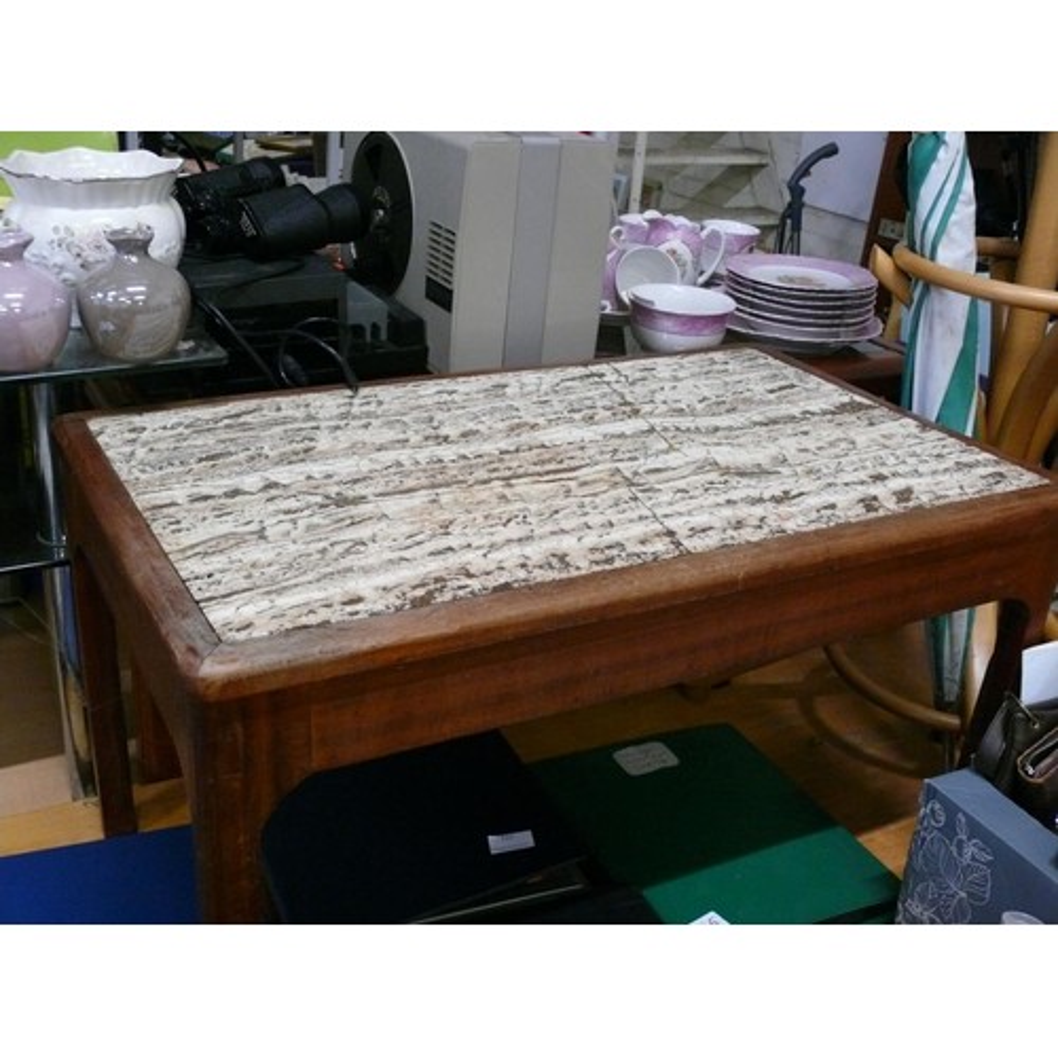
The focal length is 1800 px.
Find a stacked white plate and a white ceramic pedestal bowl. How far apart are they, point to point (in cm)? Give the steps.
Stacked white plate: at (803, 301), depth ≈ 215.6 cm
White ceramic pedestal bowl: at (678, 318), depth ≈ 208.9 cm
Gap in the image plane ≈ 15.8 cm
Depth gap = 215.6 - 208.9 = 6.7 cm
Distance = sqrt(gap in the image plane^2 + depth gap^2) = sqrt(15.8^2 + 6.7^2) = 17.2 cm
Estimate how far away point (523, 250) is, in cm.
202.6
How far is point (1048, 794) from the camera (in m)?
1.735
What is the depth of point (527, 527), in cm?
160.1
